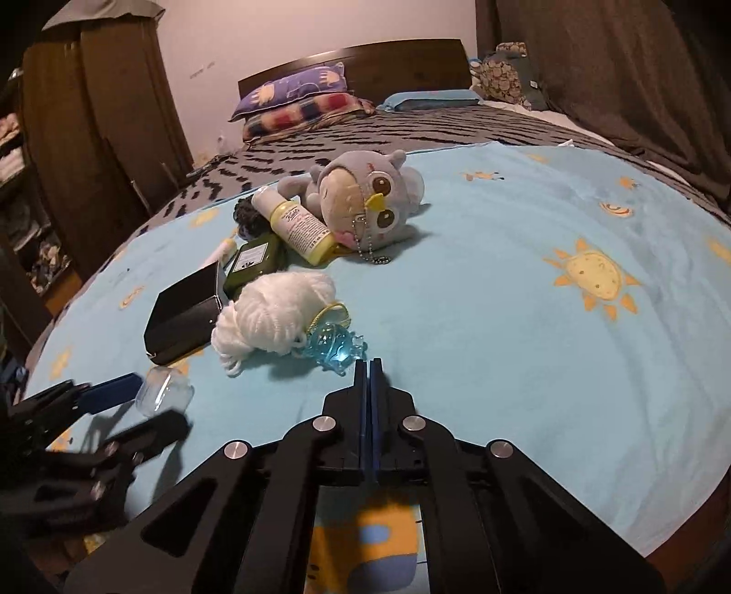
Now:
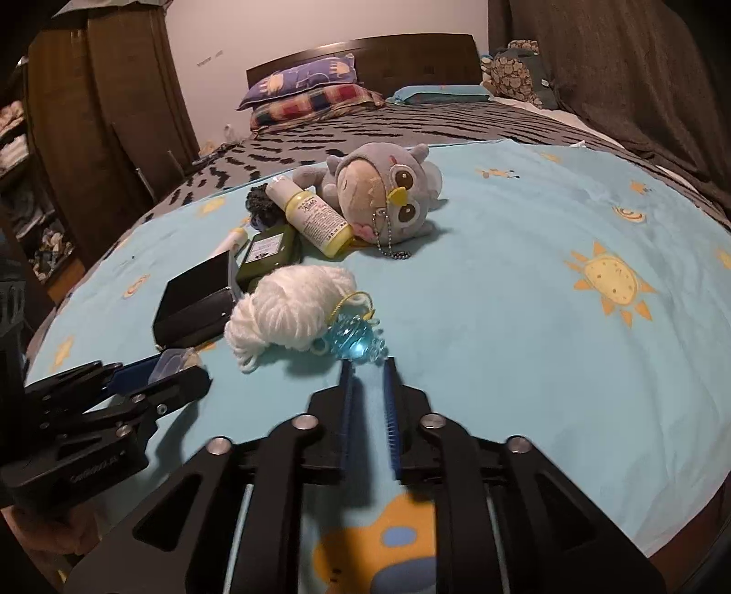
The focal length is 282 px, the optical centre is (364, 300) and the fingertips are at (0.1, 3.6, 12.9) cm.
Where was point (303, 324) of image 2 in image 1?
[281, 327]
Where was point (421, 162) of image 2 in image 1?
[399, 168]
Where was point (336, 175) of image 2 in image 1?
[318, 184]
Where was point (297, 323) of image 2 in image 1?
[276, 327]
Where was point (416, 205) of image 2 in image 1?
[394, 210]
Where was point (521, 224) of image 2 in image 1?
[503, 224]
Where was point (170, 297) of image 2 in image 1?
[160, 308]
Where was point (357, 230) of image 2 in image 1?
[339, 237]
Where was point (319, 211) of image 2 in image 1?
[302, 220]
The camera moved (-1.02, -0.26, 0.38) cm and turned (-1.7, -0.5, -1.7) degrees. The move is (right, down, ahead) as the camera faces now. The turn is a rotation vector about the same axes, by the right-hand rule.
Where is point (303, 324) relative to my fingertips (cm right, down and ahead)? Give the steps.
Same point in image 1: (281, 327)
Lens distortion: small
Without the rotation = (281, 327) rotated by (1.7, 0.5, 1.7) degrees = (283, 316)
Parallax in x = 283 - 303 = -20 px
Pixels from centre = 283 - 364 = -81 px
Depth = (focal length · move right - pixels from centre · move ahead) / parallax = (282 · (-1.02) - (-81) · 0.38) / (-20) = (-287.64 - (-30.78)) / (-20) = -256.86 / (-20) = 12.8 cm
Right of the camera = (x - centre x) · depth / focal length = (303 - 364) · 12.8 / 282 = -2.8 cm
Down from the camera = (y - centre y) · depth / focal length = (324 - 300) · 12.8 / 282 = 1.1 cm
From the fingertips = (right, down, depth) - fingertips = (-2.8, 1.1, 12.8) - (0.1, 3.6, 12.9) = (-2.9, -2.5, -0.1) cm
Between the fingers? no
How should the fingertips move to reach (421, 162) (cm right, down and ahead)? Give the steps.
Same point in image 1: (399, 168)
Lens distortion: too large to triangulate
Estimated depth ≈ 17.5 cm
Right of the camera ≈ 3.9 cm
Down from the camera ≈ -9.5 cm
From the fingertips = (right, down, depth) - fingertips = (3.9, -9.5, 17.5) - (0.1, 3.6, 12.9) = (3.8, -13.1, 4.6) cm
Between the fingers? no
